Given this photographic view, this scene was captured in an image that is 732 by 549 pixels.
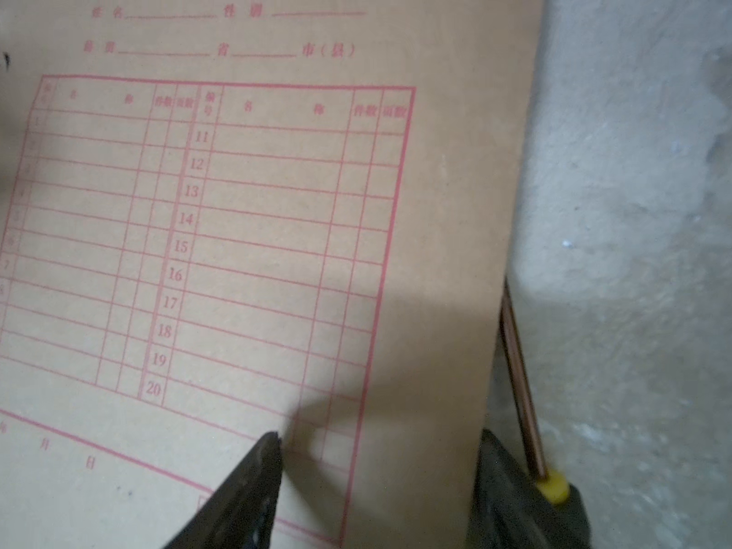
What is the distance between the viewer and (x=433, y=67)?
9.6 cm

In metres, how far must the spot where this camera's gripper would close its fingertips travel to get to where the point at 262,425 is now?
0.037

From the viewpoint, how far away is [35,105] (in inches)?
5.36

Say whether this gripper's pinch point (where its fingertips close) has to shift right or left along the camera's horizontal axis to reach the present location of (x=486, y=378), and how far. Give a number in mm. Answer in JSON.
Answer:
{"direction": "right", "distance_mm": 31}

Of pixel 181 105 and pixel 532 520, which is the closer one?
pixel 532 520

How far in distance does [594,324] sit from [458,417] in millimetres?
48

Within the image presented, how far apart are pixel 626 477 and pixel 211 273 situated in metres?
0.141

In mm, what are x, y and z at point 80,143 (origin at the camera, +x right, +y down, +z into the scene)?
(-116, -50, 129)

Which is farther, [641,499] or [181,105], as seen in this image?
[181,105]

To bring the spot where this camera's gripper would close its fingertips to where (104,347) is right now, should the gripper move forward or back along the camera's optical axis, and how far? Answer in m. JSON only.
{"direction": "forward", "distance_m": 0.022}

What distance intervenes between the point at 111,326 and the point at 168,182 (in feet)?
0.178

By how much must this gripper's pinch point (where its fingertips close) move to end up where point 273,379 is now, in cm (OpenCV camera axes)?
(-3.3, -1.9, 0.5)

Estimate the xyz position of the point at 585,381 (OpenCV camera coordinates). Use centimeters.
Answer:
(6.5, 2.9, 8.9)

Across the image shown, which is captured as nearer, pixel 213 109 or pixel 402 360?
pixel 402 360

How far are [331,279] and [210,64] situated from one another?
9.0cm

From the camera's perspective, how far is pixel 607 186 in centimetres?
9.0

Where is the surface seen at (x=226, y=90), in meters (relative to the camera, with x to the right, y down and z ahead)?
(-0.051, -0.063, 0.114)

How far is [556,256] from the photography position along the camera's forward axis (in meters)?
0.092

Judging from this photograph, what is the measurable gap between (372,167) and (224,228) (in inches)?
2.18

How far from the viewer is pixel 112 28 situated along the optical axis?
0.130 meters

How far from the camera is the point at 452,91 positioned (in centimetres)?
9.4

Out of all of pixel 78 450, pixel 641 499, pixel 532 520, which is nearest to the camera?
pixel 532 520

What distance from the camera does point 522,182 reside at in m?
0.095

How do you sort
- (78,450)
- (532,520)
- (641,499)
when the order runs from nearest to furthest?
1. (532,520)
2. (641,499)
3. (78,450)

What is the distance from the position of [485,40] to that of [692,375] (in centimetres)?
10.8

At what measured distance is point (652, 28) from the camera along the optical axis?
0.089m

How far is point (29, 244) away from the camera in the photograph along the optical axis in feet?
0.427
